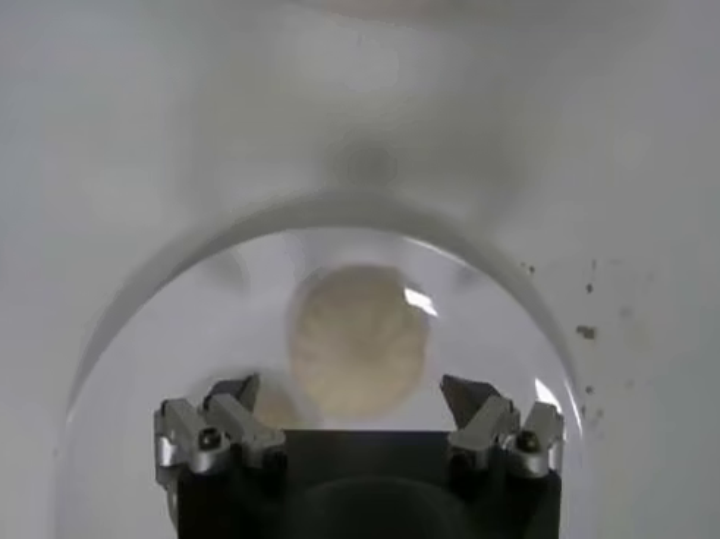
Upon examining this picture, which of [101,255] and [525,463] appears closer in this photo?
[525,463]

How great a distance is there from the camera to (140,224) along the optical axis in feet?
0.916

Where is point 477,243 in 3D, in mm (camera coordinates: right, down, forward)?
(74, -16, 316)

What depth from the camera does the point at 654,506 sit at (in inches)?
13.07

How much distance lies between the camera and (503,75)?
32.3cm

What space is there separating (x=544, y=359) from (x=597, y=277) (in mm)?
77

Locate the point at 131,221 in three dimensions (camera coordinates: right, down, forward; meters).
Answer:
(-0.135, -0.028, 0.278)

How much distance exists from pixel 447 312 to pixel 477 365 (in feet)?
0.129

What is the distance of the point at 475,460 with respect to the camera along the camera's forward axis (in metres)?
0.147

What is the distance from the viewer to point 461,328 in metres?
0.299

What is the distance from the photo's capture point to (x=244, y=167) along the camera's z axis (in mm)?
291

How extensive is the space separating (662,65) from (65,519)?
46.7cm

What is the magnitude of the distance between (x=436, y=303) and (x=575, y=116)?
16.1 centimetres

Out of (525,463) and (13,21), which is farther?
(13,21)

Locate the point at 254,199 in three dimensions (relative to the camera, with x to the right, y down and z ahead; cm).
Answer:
(-6.4, -4.2, 29.1)

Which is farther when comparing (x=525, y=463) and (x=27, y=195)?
(x=27, y=195)

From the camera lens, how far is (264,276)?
27.6 cm

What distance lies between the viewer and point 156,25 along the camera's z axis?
0.934ft

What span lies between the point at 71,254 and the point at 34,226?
0.026 meters

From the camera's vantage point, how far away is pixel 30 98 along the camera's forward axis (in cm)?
27.1

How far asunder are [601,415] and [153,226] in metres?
0.310
